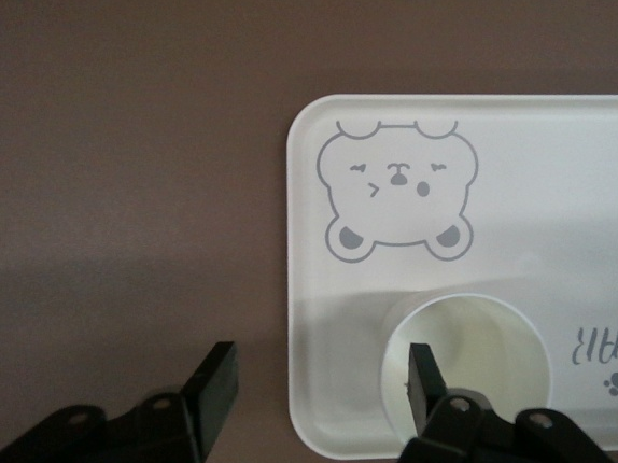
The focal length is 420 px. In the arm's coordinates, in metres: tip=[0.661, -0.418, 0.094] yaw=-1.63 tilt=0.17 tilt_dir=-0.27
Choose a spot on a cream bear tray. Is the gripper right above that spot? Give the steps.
Cream bear tray: pixel (506, 232)
Where the gripper would land: (326, 330)
Error right in the image ~ 0.118 m
Error up in the image ~ 0.060 m
Image right, in the arm's axes = (cos(yaw), sin(yaw)) = (cos(-1.63), sin(-1.63)) = (-0.059, -0.998)
Image up, in the arm's axes = (-sin(yaw), cos(yaw)) = (0.998, -0.059)
Move = error right * image right + error up * image up = 0.118 * (-0.059, -0.998) + 0.060 * (0.998, -0.059) = (0.053, -0.121) m
New position = tip + move = (0.661, -0.418) + (0.053, -0.121) = (0.714, -0.539) m
Length of the move = sqrt(0.053**2 + (-0.121)**2) = 0.132 m
Lined up (within 0.02 m)? 0.132 >= 0.02, so no
